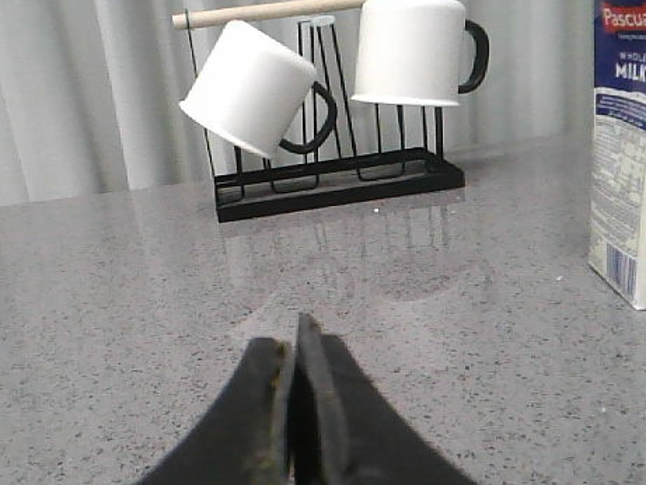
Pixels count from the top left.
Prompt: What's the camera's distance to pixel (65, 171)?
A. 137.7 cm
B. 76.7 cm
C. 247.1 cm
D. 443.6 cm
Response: B. 76.7 cm

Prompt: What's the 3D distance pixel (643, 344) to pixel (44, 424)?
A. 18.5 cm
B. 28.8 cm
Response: B. 28.8 cm

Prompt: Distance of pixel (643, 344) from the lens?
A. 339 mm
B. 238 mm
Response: A. 339 mm

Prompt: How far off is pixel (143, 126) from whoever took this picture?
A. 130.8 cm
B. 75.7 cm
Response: B. 75.7 cm

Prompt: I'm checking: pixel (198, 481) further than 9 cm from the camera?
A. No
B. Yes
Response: A. No

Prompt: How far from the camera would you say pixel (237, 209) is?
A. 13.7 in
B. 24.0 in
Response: B. 24.0 in

